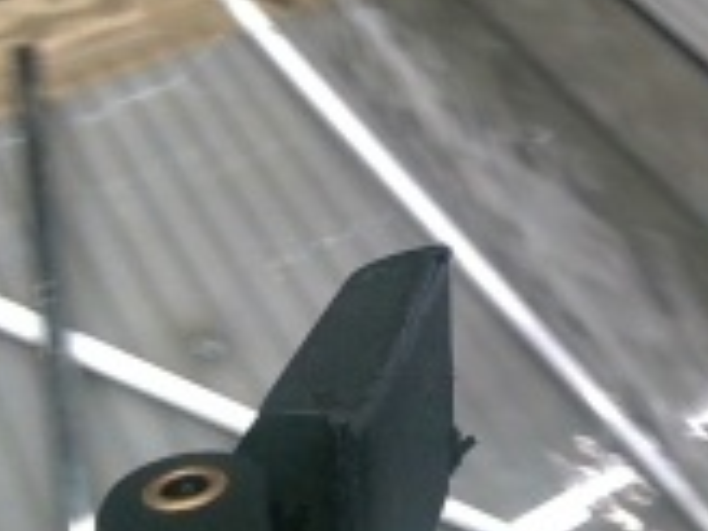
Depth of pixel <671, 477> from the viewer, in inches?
It's 8.1 inches away.

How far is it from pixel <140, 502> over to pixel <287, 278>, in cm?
The distance is about 18.4 centimeters.

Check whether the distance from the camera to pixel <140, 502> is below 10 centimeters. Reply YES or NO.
YES

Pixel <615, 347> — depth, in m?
I'd say 0.225 meters.

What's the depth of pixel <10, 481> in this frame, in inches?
Roughly 9.0 inches.

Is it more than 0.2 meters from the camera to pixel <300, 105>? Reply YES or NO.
YES

